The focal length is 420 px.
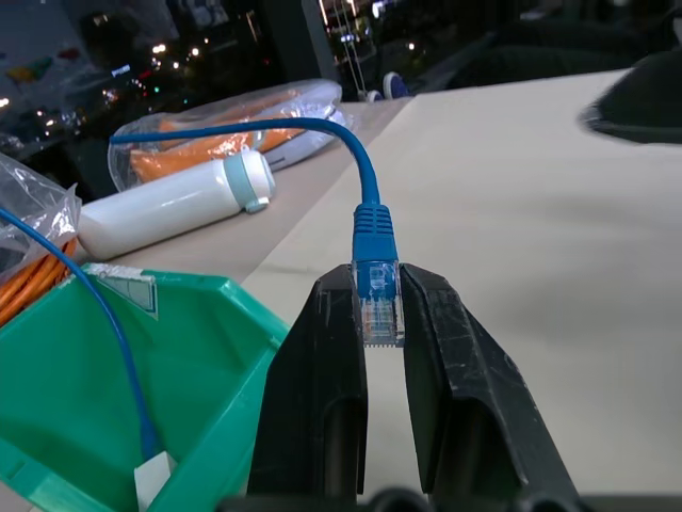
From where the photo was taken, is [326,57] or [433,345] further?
[326,57]

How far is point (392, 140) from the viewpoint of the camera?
0.498 meters

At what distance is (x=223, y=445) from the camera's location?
173 millimetres

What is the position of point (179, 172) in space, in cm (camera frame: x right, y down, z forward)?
(-16.5, -9.0, 43.3)

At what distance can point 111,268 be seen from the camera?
0.247m

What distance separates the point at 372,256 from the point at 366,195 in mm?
30

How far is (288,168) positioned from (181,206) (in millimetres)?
151

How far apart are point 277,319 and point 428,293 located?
0.462 feet

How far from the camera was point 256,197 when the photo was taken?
0.439 metres

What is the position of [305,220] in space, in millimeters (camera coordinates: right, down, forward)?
(-32, -37, 397)

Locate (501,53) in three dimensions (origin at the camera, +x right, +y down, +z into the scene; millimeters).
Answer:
(397, -505, 1021)

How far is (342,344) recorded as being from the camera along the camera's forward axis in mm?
68

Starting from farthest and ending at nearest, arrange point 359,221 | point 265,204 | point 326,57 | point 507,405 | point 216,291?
point 326,57 → point 265,204 → point 216,291 → point 359,221 → point 507,405

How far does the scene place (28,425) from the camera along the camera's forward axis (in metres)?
0.237

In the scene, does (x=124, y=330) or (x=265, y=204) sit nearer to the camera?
(x=124, y=330)

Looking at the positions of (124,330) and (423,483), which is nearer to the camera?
(423,483)

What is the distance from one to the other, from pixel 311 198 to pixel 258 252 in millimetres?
90

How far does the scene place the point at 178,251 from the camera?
42.0 centimetres

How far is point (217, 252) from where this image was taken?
39.6 centimetres

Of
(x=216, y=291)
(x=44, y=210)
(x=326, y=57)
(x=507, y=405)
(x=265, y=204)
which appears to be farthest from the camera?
(x=326, y=57)

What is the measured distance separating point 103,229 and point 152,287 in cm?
23.1

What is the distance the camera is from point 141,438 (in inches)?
9.05

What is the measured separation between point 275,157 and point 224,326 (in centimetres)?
33.2
